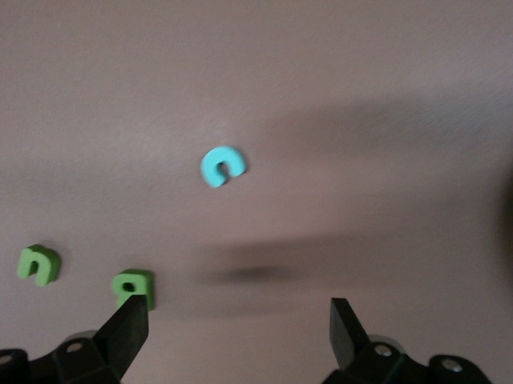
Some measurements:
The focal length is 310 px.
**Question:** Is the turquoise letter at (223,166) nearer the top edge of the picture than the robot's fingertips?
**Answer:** yes

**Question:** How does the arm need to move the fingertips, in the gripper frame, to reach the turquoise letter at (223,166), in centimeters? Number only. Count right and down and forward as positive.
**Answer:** [-1.2, -7.8, +3.9]

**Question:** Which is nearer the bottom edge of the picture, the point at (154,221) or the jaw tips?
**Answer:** the jaw tips

